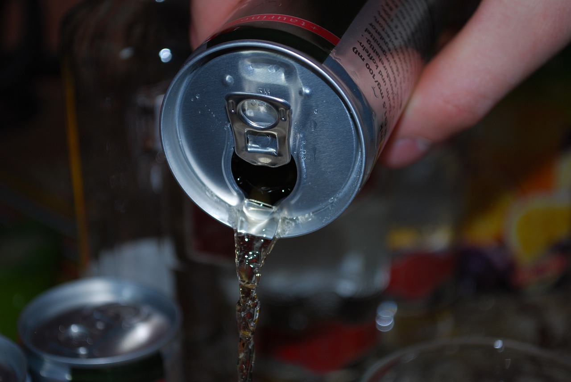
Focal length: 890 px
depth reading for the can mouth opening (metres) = 0.24
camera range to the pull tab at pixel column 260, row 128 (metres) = 0.22
